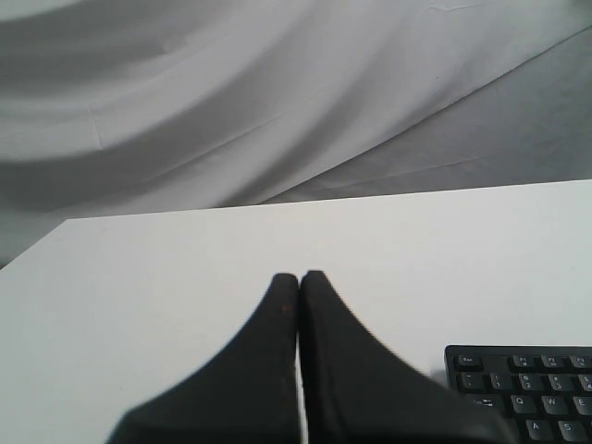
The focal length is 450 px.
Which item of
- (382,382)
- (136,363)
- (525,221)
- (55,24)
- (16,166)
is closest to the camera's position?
(382,382)

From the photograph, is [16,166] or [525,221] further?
[16,166]

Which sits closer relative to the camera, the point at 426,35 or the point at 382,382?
the point at 382,382

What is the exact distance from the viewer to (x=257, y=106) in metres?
1.072

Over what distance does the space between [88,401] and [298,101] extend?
0.816 metres

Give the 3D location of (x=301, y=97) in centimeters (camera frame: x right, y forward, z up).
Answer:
(1.6, 106.5, 24.3)

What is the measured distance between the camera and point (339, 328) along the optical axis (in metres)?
0.087

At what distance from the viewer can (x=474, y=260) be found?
476 millimetres

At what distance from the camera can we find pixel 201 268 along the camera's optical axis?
54.4cm

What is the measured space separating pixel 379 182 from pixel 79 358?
2.834 ft

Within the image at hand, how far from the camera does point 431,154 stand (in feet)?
3.658

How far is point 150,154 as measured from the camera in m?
1.117

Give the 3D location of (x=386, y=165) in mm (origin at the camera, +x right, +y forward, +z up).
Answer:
(230, 1137, 91)

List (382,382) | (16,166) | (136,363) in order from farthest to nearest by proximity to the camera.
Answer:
(16,166) > (136,363) > (382,382)

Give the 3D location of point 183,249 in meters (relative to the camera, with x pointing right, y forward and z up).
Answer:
(-0.143, 0.587, -0.062)

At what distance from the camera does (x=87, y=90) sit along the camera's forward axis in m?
1.050

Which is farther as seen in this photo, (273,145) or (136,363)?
(273,145)

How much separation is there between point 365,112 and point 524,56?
351 mm

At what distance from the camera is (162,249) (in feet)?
1.952

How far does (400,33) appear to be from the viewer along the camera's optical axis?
3.259 ft

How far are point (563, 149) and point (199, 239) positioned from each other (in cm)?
90.2

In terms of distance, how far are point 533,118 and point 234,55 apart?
2.273ft

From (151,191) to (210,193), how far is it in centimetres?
15.0
